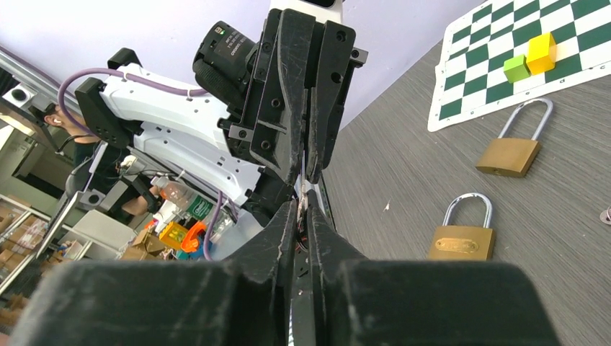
Of the spot at pixel (429,171) and the spot at pixel (30,50), the lower depth value goes to the spot at pixel (429,171).
The estimated depth of the spot at pixel (269,183) from the camera is 53cm.
Seen from the camera, the spot at pixel (491,55) lies at a depth of 51cm.
